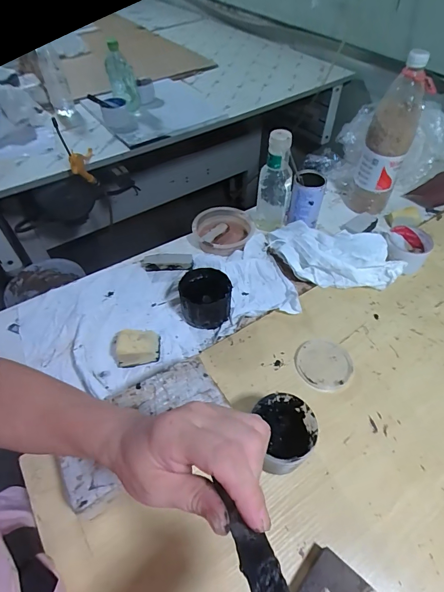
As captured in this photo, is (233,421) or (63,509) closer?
(233,421)

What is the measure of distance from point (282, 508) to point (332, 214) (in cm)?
64.1

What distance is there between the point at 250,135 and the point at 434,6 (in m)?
0.771

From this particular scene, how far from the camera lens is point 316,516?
41.6 cm

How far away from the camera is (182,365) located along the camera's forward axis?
0.468 meters

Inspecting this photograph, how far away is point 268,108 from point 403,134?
2.230 feet

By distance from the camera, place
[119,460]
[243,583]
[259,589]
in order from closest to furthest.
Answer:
1. [259,589]
2. [119,460]
3. [243,583]

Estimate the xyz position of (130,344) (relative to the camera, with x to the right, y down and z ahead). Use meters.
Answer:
(-0.141, 0.075, 0.534)

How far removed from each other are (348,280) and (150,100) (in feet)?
2.952

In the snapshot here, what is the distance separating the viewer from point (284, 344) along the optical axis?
1.834 feet

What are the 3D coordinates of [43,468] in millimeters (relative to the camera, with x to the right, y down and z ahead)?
(-232, 223, 449)

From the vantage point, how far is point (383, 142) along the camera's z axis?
66.8cm

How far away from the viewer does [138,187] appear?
4.835 ft

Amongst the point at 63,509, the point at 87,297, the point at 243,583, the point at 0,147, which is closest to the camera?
the point at 243,583

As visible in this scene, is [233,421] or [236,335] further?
[236,335]

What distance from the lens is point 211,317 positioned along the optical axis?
0.582 metres

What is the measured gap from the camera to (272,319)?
0.595 meters

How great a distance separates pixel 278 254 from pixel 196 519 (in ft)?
1.516

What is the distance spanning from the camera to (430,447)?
1.519ft

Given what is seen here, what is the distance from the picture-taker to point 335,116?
1.436 m

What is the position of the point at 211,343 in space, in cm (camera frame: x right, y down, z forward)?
(-1.7, 8.0, 57.9)

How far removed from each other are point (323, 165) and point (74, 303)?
667mm
